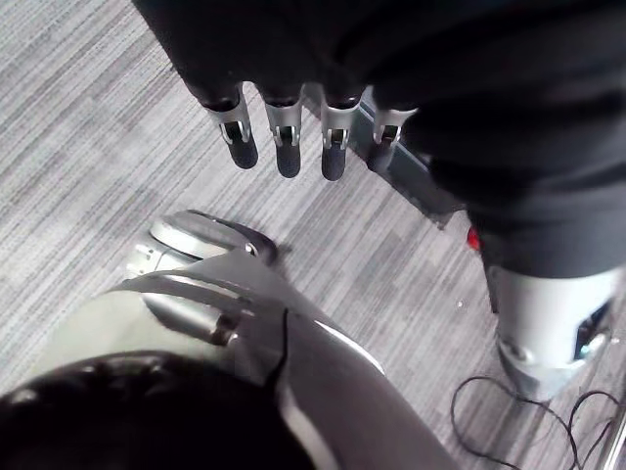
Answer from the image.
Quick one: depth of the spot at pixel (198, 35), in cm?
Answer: It's roughly 7.2 centimeters from the lens.
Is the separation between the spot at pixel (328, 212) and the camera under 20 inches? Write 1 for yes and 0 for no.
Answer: 0
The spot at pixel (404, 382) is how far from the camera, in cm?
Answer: 64.6 centimeters.
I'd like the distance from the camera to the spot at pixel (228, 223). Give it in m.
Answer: Around 0.554 meters.
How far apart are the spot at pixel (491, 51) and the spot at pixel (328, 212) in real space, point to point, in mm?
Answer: It comes to 571 millimeters.
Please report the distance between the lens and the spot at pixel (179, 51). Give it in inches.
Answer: Approximately 3.1 inches.
